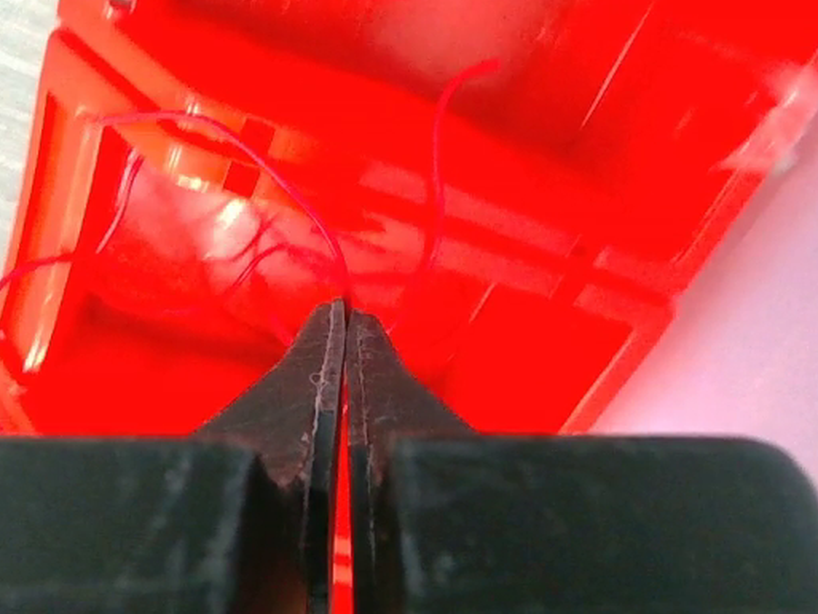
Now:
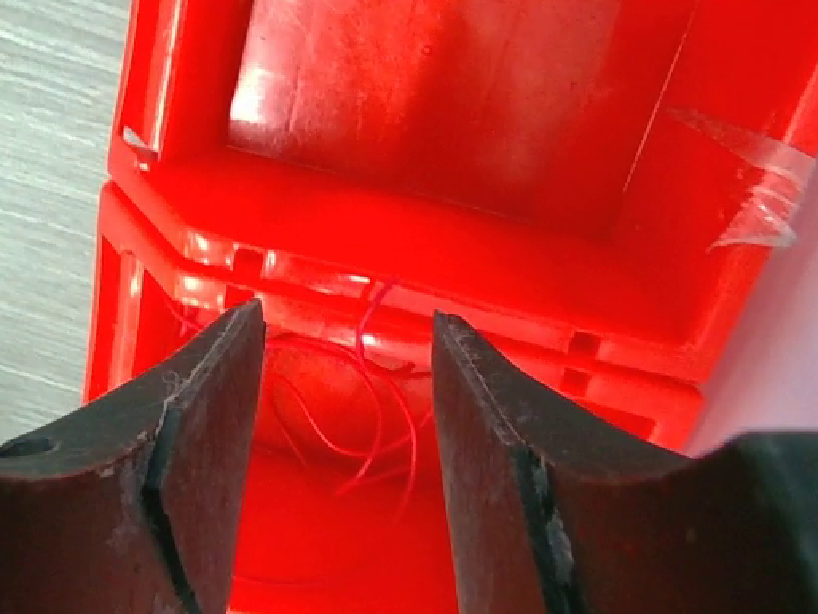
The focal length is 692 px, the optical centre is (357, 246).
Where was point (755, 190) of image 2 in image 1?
[769, 115]
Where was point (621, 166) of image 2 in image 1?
[595, 82]
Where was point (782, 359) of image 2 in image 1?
[753, 278]
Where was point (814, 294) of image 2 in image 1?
[792, 219]
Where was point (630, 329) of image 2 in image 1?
[627, 242]
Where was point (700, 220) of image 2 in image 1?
[699, 141]
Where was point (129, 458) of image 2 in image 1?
on the gripper
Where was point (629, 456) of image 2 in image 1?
on the gripper
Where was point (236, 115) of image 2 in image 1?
out of view
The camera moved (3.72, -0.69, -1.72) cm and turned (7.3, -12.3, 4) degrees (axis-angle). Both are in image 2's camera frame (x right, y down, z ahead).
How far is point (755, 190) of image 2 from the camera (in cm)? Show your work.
In image 1: (769, 115)
Lens distortion: small
Corrected for the turn = (769, 115) rotated by (-7.3, 12.3, -4) degrees = (982, 152)
Disparity in x = 982 - 755 = 227 px
Pixels from centre = 982 - 357 = 625 px
Depth = (focal length · move right - pixels from centre · move ahead) / disparity = (692 · 3.72 - 625 · (-1.72)) / 227 = (2574.24 - (-1075)) / 227 = 3649.24 / 227 = 16.1 cm
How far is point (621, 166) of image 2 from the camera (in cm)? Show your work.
In image 1: (595, 82)
Lens distortion: small
Corrected for the turn = (595, 82) rotated by (-7.3, 12.3, -4) degrees = (758, 138)
Disparity in x = 758 - 621 = 137 px
Pixels from centre = 758 - 357 = 401 px
Depth = (focal length · move right - pixels from centre · move ahead) / disparity = (692 · 3.72 - 401 · (-1.72)) / 137 = (2574.24 - (-689.72)) / 137 = 3263.96 / 137 = 23.8 cm
